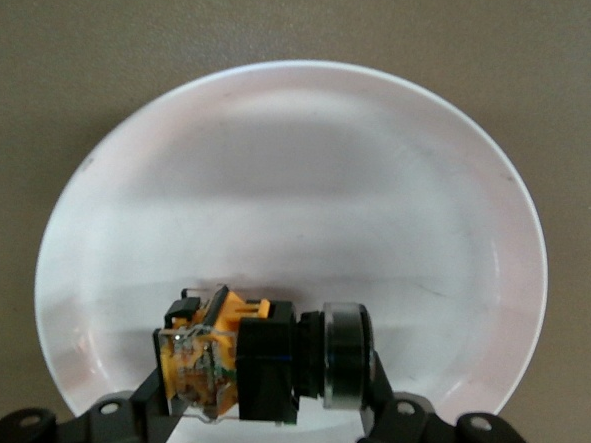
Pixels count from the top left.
the white plate at <299, 185> z distance from camera	5.5 inches.
the spot at <109, 424> range from camera	4.1 inches.
real distance the white plate at <299, 185> to the orange switch at <264, 357>	2.4 inches.
